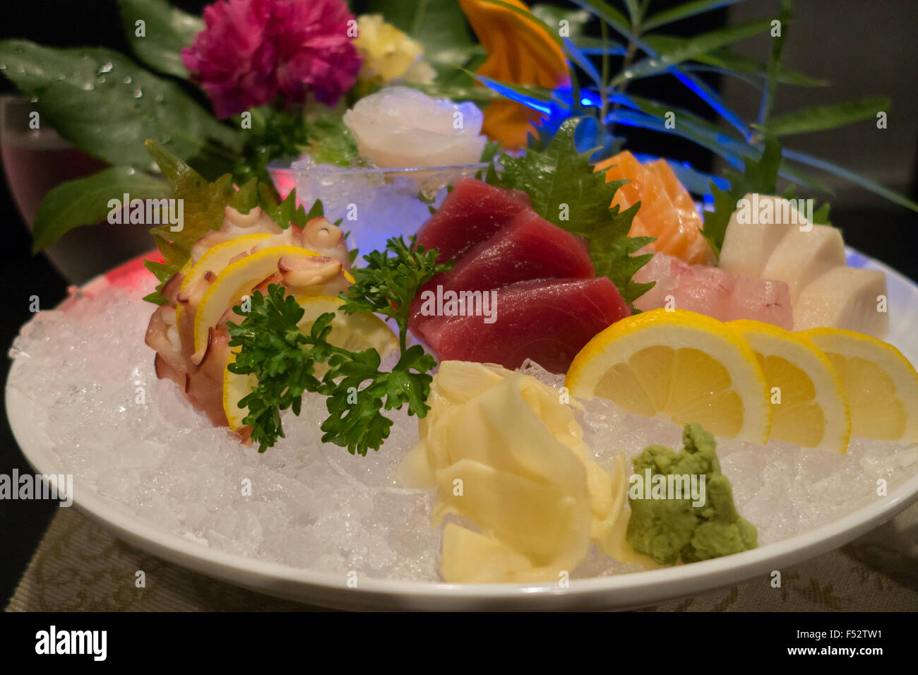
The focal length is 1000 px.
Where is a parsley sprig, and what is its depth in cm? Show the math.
Position in the image: (344, 367)
Opposite edges: (243, 419), (450, 265)
Size in pixels = sqrt((450 - 243)^2 + (419 - 265)^2) = 258 px
Physical size ≈ 7.0 cm
Distance from the camera = focal length * physical size / size in pixels = 1000 * 7.0 / 258 = 27.1 cm
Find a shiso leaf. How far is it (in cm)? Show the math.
Position in the image: (579, 204)
Opposite edges: (529, 149), (651, 287)
Size in pixels = sqrt((651 - 529)^2 + (287 - 149)^2) = 184 px
Physical size ≈ 6.0 cm
Distance from the camera = focal length * physical size / size in pixels = 1000 * 6.0 / 184 = 32.6 cm
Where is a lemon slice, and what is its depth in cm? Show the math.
Position in the image: (676, 373)
Opposite edges: (583, 349), (767, 395)
Size in pixels = sqrt((767 - 583)^2 + (395 - 349)^2) = 190 px
Physical size ≈ 5.3 cm
Distance from the camera = focal length * physical size / size in pixels = 1000 * 5.3 / 190 = 27.9 cm
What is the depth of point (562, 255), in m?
0.304
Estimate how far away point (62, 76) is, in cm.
42.1
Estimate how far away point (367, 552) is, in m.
0.248
